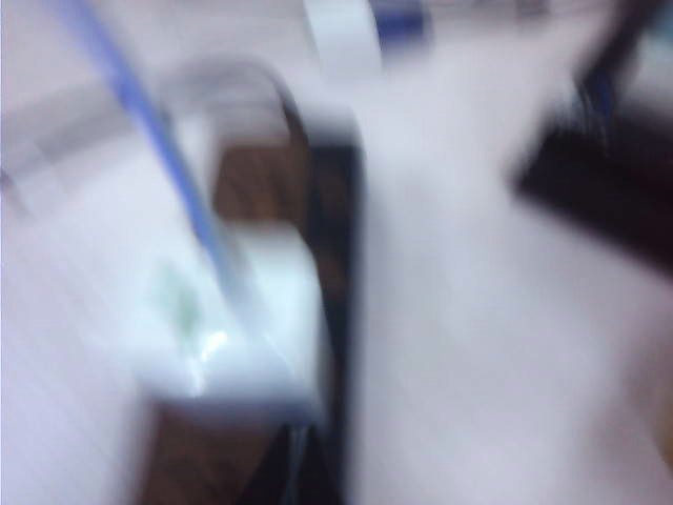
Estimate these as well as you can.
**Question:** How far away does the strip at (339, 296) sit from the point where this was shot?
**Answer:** I'd say 19.2 cm.

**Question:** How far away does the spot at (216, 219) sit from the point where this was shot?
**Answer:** I'd say 20.7 cm.

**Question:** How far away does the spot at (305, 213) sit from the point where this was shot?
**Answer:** I'd say 20.9 cm.

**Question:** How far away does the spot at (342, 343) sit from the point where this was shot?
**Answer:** I'd say 18.5 cm.

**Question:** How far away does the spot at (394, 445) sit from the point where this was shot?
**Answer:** I'd say 19.0 cm.

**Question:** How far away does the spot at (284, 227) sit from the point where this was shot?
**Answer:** I'd say 20.4 cm.

